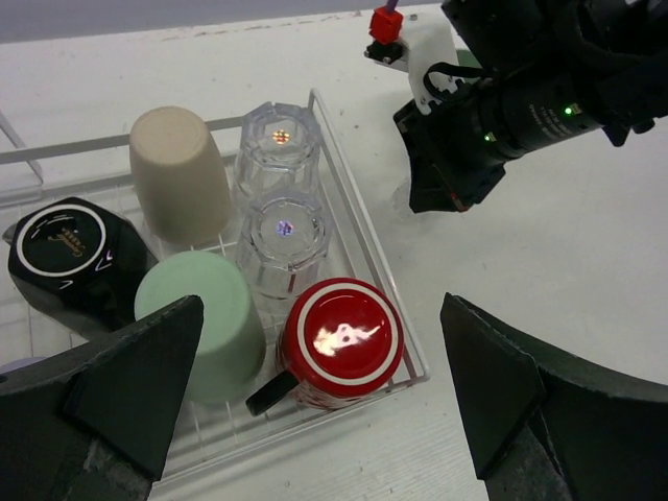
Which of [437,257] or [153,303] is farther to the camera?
[437,257]

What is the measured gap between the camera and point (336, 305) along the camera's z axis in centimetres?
27.8

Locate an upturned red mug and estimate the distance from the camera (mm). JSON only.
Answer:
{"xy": [341, 340], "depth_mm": 269}

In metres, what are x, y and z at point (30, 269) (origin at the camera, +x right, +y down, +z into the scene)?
(-0.171, 0.009, 0.222)

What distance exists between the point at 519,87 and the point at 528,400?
9.00 inches

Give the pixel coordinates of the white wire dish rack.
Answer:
[360, 236]

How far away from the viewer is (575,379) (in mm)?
69

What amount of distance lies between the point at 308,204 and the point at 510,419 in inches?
9.42

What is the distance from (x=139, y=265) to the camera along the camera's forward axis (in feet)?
0.855

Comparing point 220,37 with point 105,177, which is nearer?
point 105,177

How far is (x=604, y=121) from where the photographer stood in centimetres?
23.0

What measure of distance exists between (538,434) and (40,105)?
0.552 metres

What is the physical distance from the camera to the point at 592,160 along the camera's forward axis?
0.570 metres

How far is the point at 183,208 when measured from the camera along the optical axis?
1.012ft

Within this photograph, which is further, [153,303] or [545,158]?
[545,158]

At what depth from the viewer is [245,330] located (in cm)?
22.4

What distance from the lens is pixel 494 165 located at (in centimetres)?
30.3

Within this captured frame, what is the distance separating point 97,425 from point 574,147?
64.9 cm

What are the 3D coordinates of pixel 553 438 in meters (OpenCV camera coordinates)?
(0.035, 0.030, 0.066)
